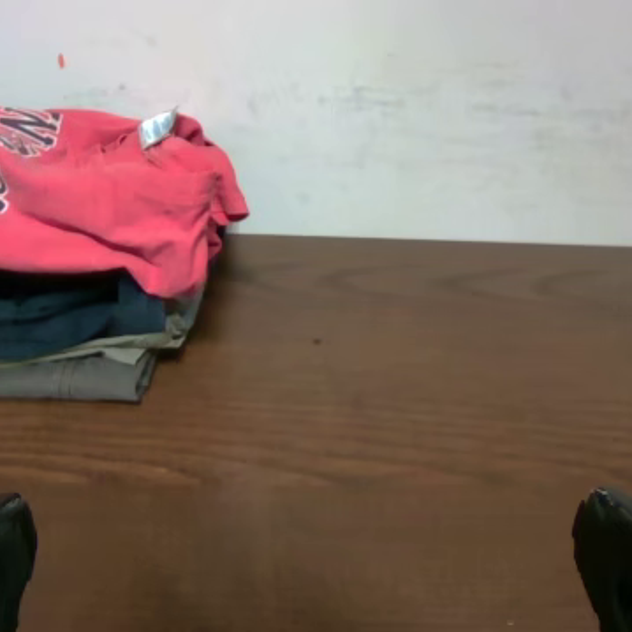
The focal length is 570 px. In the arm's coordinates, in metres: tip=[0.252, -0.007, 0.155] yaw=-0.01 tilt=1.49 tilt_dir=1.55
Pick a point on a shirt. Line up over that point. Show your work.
Shirt: pixel (29, 185)
Spot straight below the gripper: below the picture
Gap right in the picture ≈ -0.172 m
Gap up in the picture ≈ 0.285 m
Picture right, in the arm's axes = (cos(yaw), sin(yaw)) = (cos(-0.01), sin(-0.01)) = (1.000, -0.010)
Picture up, in the arm's axes = (-sin(yaw), cos(yaw)) = (0.010, 1.000)
Move = gap right · picture right + gap up · picture up = -0.172 · (1.000, -0.010) + 0.285 · (0.010, 1.000) = (-0.169, 0.287) m
New position = tip + move = (0.252, -0.007) + (-0.169, 0.287) = (0.083, 0.280) m
Distance to move = √((-0.169)² + 0.287²) = 0.333 m
Already lined up (within 0.02 m)? 0.333 ≥ 0.02, so no
